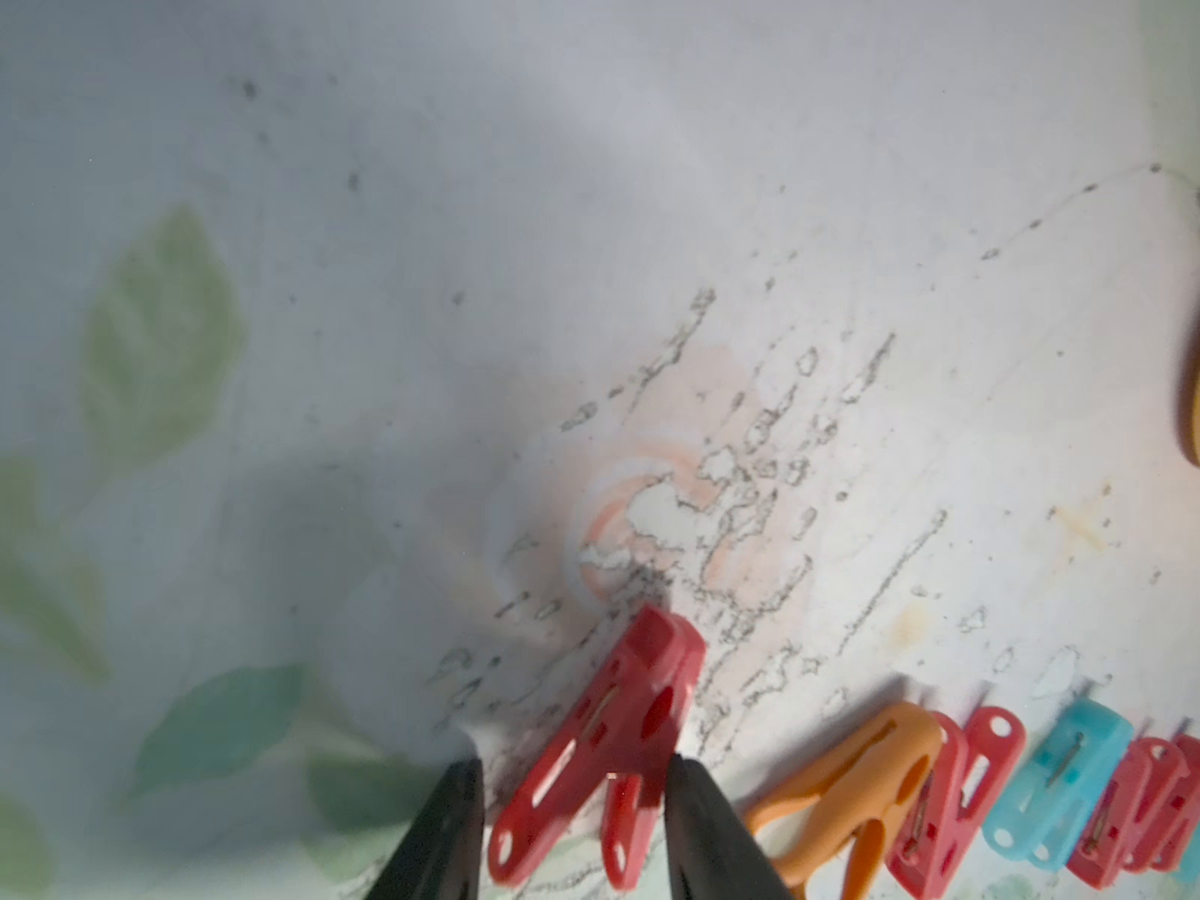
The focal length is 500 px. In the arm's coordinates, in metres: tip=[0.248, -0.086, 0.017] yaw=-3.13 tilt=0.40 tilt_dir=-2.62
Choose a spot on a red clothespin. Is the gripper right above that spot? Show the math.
Red clothespin: pixel (616, 725)
Spot straight below the gripper: (573, 763)
Error right in the picture ≈ 0.006 m
Error up in the picture ≈ 0.011 m
Picture right, in the arm's axes = (cos(yaw), sin(yaw)) = (cos(-3.13), sin(-3.13)) = (-1.000, -0.012)
Picture up, in the arm's axes = (-sin(yaw), cos(yaw)) = (0.012, -1.000)
Move = error right * picture right + error up * picture up = 0.006 * (-1.000, -0.012) + 0.011 * (0.012, -1.000) = (-0.006, -0.011) m
Goal = tip + move = (0.248, -0.086) + (-0.006, -0.011) = (0.242, -0.097) m
Length of the move = sqrt((-0.006)^2 + (-0.011)^2) = 0.013 m
Lined up (within 0.02 m)? 0.013 < 0.02, so yes
